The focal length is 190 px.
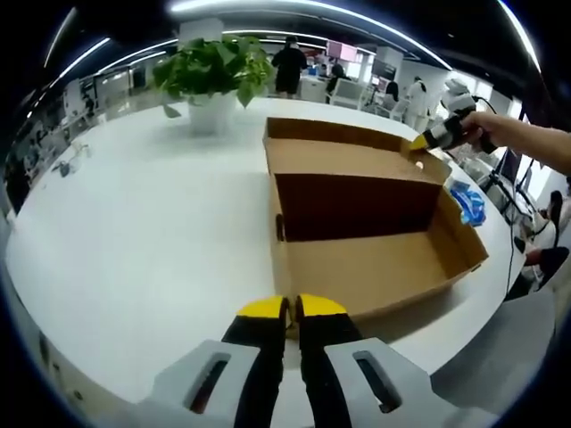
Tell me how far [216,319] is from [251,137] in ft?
1.466

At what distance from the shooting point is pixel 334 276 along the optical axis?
0.202 m

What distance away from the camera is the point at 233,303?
18.1cm

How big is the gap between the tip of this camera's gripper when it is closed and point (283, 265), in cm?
1.5

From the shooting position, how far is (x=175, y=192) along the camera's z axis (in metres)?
0.291

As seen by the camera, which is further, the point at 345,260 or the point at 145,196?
the point at 145,196

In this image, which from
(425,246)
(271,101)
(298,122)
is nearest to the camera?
(425,246)

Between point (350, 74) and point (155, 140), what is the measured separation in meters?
5.403

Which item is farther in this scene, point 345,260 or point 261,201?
point 261,201

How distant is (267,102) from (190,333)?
3.057 feet

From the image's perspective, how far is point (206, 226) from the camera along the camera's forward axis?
0.249 meters

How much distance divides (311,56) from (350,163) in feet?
19.521

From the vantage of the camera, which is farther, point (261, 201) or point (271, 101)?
point (271, 101)

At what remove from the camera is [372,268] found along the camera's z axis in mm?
213

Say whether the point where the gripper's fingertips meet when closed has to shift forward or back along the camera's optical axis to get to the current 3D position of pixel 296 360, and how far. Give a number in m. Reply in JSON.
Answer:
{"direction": "forward", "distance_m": 0.020}

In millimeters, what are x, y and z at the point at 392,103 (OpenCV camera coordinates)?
(1682, -1838, 2482)

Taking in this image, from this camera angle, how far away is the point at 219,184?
0.320m

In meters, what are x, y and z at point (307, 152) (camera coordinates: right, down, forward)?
(0.021, -0.088, 0.265)

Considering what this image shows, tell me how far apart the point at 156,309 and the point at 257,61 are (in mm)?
595

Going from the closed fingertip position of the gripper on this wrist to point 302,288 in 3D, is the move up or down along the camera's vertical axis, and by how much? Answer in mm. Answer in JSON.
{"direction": "down", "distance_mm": 30}

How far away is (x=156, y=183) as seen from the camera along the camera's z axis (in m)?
0.302

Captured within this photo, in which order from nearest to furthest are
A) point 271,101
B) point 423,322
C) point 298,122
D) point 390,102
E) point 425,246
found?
1. point 423,322
2. point 425,246
3. point 298,122
4. point 271,101
5. point 390,102

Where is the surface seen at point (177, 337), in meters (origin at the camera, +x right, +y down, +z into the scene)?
(-0.122, 0.132, 0.138)

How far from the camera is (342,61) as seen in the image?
99.51 inches

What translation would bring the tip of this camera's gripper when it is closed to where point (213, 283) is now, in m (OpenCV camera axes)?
(-0.089, 0.032, 0.069)

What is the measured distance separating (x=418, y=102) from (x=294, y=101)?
311.5 centimetres

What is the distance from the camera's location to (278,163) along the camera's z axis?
0.219m
